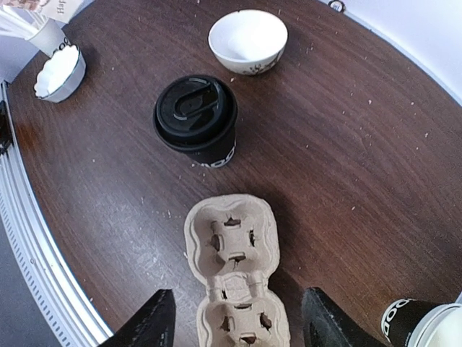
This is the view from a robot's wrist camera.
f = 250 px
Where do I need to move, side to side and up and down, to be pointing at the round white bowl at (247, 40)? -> 1.9 cm to the right, then 14.0 cm up
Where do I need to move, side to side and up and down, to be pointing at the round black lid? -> 4.3 cm to the left, then 5.2 cm up
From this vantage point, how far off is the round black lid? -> 23.2 cm
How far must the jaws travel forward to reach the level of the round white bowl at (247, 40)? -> 36.3 cm
